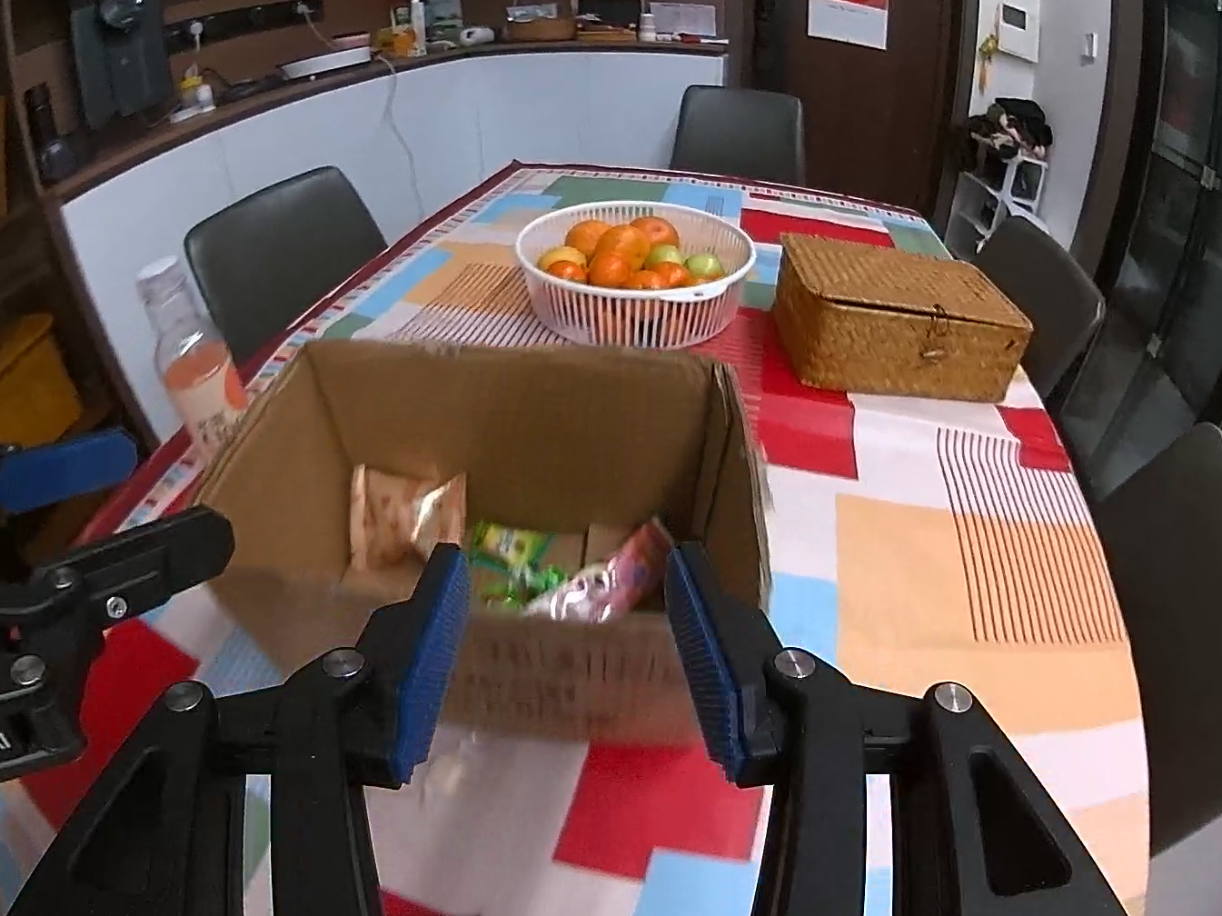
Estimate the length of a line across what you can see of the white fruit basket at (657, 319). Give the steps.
Real span ≈ 21.6 cm
Edges: (523, 274), (748, 274)
Apparent span = 748 - 523 = 225 px
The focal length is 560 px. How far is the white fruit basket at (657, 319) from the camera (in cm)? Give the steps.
Depth = focal length * real span / apparent span = 560 * 21.6 / 225 = 53.8 cm
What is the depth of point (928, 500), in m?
0.375
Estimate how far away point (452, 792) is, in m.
0.238
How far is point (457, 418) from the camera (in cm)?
31.1
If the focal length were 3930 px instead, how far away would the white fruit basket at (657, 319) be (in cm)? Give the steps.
Depth = focal length * real span / apparent span = 3930 * 21.6 / 225 = 377.3 cm
